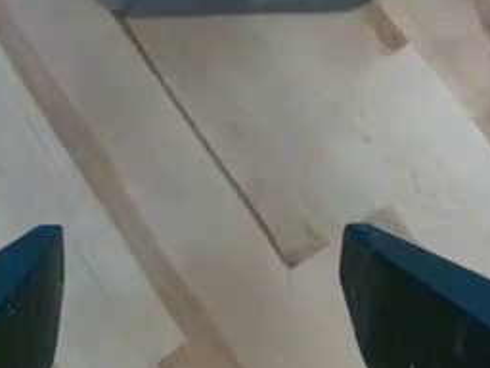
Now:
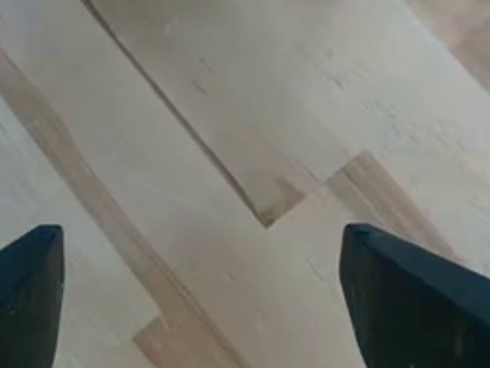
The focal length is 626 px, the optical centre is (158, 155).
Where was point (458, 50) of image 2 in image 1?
[480, 118]
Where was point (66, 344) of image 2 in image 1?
[94, 363]
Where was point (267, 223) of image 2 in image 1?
[291, 265]
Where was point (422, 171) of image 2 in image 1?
[439, 229]
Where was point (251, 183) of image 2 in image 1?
[279, 226]
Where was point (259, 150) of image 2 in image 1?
[288, 197]
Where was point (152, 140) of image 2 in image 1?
[189, 179]
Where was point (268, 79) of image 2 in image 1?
[301, 131]
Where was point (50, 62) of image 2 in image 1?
[99, 98]
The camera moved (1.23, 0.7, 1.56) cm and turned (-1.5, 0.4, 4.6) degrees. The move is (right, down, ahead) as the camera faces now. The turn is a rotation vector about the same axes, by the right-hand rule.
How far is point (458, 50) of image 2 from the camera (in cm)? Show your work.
Match in image 1: (480, 118)
Lens distortion: small
Without the rotation = (480, 118) rotated by (1.5, -0.4, -4.6) degrees = (471, 76)
Parallax in y = 76 − 50 = 26 px
Pixels from centre = 76 − 155 = -79 px
Depth = (focal length × move down − pixels from centre × move ahead) / parallax = (626 × 0.7 − (-79) × 1.56) / 26 = (438.2 − (-123.24)) / 26 = 561.44 / 26 = 21.6 cm
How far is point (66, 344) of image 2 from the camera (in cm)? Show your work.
Match in image 1: (94, 363)
Lens distortion: small
Without the rotation = (94, 363) rotated by (1.5, -0.4, -4.6) degrees = (106, 350)
Parallax in x = 106 − 66 = 40 px
Pixels from centre = 106 − 158 = -52 px
Depth = (focal length × move right − pixels from centre × move ahead) / parallax = (626 × 1.23 − (-52) × 1.56) / 40 = (769.98 − (-81.12)) / 40 = 851.1 / 40 = 21.3 cm
